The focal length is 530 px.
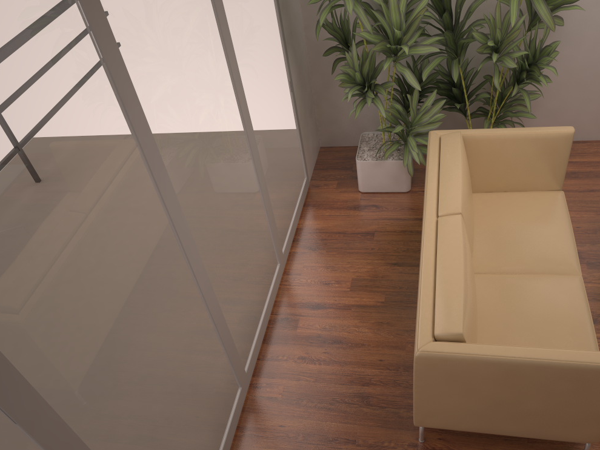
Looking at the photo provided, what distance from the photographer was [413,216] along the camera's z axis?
13.6 feet

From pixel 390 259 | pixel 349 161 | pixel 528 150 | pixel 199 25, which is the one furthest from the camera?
pixel 349 161

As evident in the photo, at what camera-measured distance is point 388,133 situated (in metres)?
4.22

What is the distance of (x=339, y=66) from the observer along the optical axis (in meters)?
4.54

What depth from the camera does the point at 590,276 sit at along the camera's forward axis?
343 centimetres

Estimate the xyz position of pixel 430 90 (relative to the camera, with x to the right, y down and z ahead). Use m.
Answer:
(0.98, -1.00, 4.12)

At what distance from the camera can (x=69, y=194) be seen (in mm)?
1616

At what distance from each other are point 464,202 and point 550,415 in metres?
1.15

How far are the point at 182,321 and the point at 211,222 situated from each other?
54 centimetres

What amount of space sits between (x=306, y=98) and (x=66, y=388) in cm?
342

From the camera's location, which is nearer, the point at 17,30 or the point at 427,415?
the point at 17,30

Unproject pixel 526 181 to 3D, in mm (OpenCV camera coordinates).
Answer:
(1465, -281, 3510)

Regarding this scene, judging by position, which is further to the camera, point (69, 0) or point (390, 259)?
point (390, 259)

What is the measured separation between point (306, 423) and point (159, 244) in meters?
1.44

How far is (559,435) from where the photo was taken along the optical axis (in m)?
2.44

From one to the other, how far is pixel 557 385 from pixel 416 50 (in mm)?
2184

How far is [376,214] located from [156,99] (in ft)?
7.93

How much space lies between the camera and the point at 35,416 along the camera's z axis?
1.44 metres

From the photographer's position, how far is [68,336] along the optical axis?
159cm

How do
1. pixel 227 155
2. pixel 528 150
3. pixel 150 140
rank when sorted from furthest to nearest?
pixel 528 150, pixel 227 155, pixel 150 140

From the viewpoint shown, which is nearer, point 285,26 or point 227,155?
point 227,155

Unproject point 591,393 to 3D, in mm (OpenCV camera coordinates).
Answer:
(1220, 701, 2182)

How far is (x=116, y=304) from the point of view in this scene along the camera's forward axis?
1.84m
